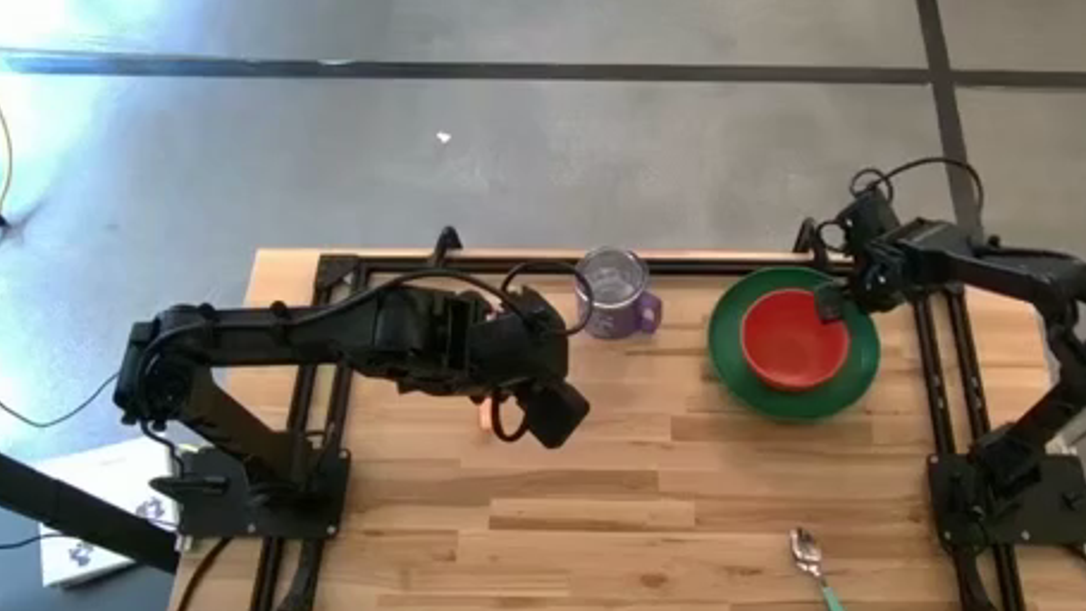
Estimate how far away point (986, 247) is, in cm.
81.6
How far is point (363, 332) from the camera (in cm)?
61.6
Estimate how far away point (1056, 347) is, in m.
0.72
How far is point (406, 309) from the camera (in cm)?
62.0
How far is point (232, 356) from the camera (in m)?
0.63
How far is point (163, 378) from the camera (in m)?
0.64
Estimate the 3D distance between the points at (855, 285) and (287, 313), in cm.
74.5
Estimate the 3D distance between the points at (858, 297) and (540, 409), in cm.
52.4
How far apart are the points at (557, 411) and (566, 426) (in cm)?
1.7
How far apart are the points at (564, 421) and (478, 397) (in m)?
0.09
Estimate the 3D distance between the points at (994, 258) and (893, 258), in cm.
12.4
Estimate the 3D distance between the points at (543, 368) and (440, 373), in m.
0.09
